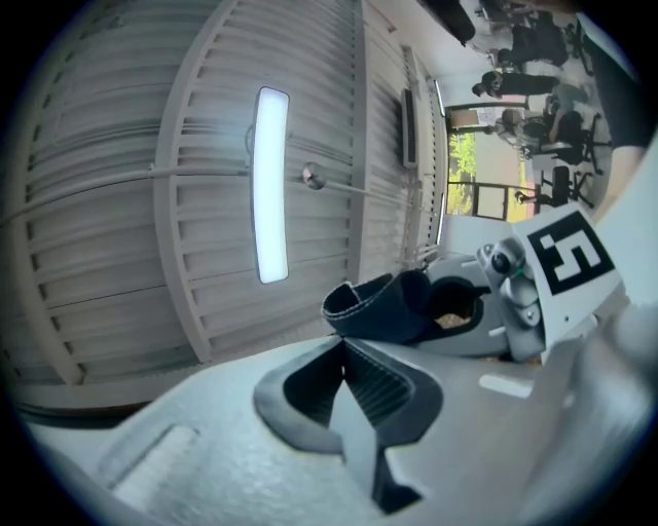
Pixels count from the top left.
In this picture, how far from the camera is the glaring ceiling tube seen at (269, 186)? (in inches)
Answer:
27.9 in.
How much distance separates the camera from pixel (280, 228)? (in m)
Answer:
0.807 m.
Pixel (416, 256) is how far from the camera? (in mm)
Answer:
2591 mm.
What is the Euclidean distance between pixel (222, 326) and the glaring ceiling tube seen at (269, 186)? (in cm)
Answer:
112.0 cm.
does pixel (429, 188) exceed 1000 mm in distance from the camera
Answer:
Yes.
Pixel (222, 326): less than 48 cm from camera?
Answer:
No.
